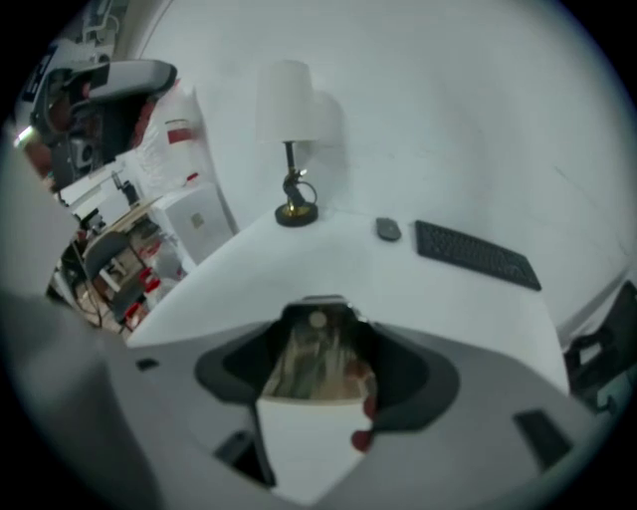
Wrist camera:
- distant one of the spot at 418,320, the spot at 391,267: The spot at 391,267
- the spot at 268,127 depth from viewpoint: 9 in
- the spot at 421,280 to the spot at 267,278 dist: 12 in
- front-most of the spot at 267,278, the spot at 291,162: The spot at 267,278
- farther one between the spot at 234,185 and the spot at 421,280: The spot at 234,185
- dist the spot at 268,127 to the spot at 418,320: 17 in
